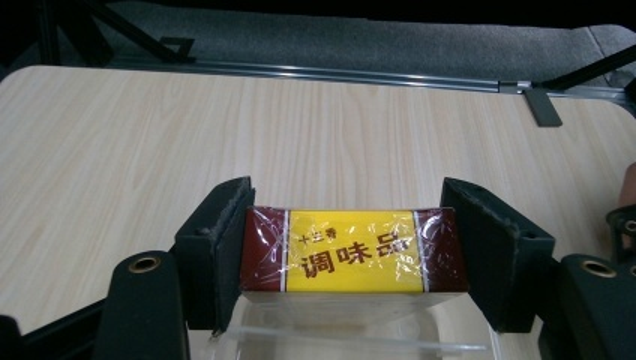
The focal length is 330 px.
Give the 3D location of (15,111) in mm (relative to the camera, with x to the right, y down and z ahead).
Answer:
(-278, -63, 298)

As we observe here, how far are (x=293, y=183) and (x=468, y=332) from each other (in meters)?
0.159

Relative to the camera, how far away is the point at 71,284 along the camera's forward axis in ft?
0.712

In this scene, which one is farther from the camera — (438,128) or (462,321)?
(438,128)

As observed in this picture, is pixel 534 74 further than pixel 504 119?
Yes

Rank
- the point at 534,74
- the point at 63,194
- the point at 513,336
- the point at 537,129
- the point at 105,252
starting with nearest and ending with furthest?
the point at 513,336
the point at 105,252
the point at 63,194
the point at 537,129
the point at 534,74

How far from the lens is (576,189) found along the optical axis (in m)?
0.261

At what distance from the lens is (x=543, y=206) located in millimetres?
253

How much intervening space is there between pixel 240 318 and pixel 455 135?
0.230 meters

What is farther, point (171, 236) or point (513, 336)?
point (171, 236)

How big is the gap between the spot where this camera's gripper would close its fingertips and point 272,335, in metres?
0.130

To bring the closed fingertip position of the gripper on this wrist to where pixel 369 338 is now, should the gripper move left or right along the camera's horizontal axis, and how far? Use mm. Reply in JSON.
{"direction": "right", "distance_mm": 22}

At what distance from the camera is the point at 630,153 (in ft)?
0.922

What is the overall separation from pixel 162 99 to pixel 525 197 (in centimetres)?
33.0

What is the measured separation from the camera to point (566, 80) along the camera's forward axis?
118.8cm

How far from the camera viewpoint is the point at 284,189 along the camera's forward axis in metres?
0.258

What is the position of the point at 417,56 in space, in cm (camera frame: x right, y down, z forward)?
(42.3, -51.5, 135.3)

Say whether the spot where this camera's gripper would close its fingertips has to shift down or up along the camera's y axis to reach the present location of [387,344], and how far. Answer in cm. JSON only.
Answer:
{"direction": "down", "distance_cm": 9.4}

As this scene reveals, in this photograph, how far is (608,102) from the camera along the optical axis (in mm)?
313

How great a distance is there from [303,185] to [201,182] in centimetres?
8.2

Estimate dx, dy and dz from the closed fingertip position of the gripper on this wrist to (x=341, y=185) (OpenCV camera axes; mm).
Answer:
(9, -2, 148)

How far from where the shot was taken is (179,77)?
32.4cm

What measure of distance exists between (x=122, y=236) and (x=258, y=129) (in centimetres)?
13.6

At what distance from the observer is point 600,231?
242 mm

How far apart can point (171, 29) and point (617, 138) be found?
5.209 ft

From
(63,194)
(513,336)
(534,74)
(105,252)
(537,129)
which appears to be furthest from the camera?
(534,74)

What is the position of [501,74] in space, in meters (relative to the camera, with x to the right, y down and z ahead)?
(0.752, -0.426, 1.308)
